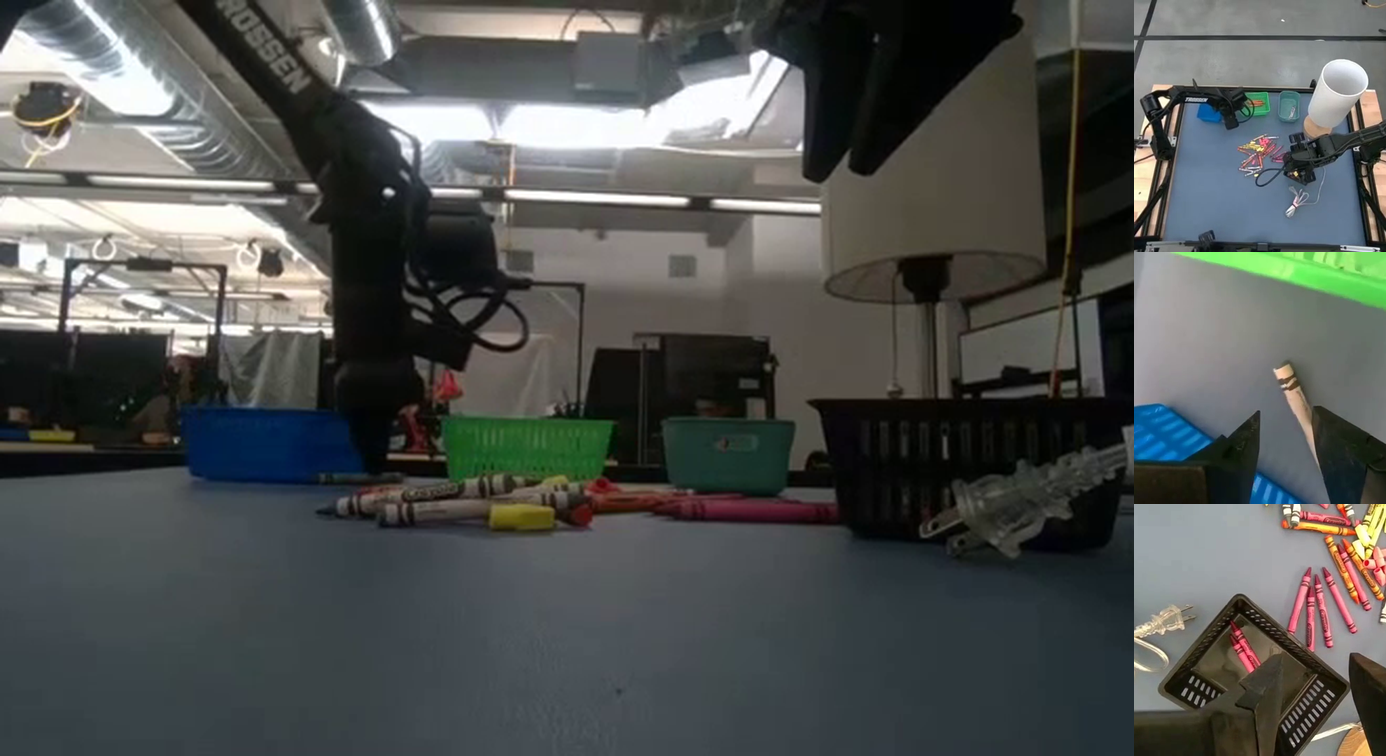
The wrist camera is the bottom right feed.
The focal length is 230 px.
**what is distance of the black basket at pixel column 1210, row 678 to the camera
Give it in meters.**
0.266 meters

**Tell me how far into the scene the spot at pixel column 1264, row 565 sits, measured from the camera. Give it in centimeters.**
25.9 centimeters

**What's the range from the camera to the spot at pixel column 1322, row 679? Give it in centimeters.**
26.5 centimeters

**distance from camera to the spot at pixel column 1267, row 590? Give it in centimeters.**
26.3 centimeters

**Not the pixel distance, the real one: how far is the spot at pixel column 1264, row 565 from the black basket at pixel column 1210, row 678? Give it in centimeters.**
14.1 centimeters

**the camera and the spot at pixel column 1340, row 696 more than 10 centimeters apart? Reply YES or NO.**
YES

